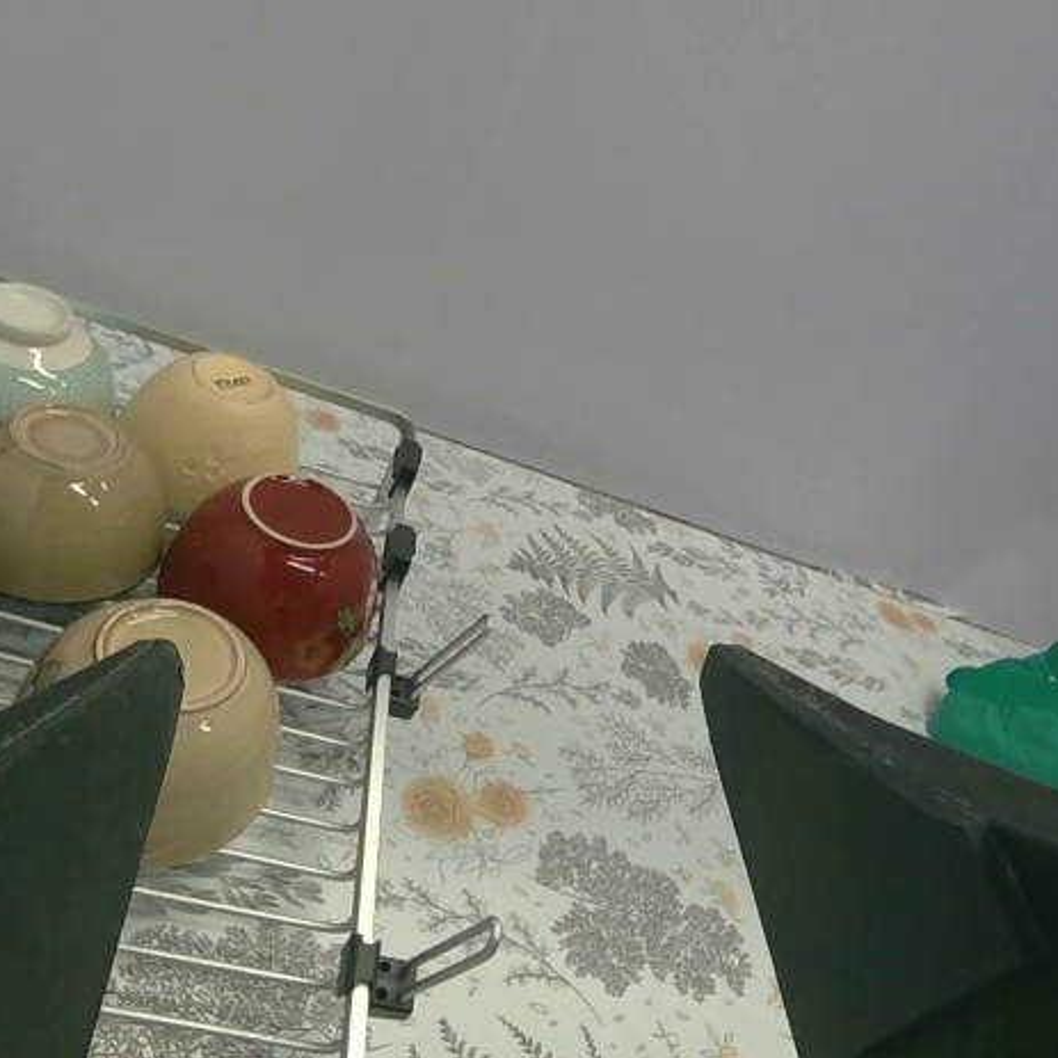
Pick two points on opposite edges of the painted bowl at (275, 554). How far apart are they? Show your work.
True span ≈ 10.1 cm
Edge pixels: (199, 507), (366, 628)
Span in the image = √((366 − 199)² + (628 − 507)²) = 206 px
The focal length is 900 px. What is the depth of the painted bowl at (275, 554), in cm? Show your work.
Depth = focal length × true span ÷ span in the image = 900 × 10.1 ÷ 206 = 44.1 cm
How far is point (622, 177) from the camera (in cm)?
65.9
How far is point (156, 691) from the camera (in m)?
0.141
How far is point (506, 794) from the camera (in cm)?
50.4
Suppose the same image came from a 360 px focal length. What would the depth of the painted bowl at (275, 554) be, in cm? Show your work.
Depth = focal length × true span ÷ span in the image = 360 × 10.1 ÷ 206 = 17.7 cm
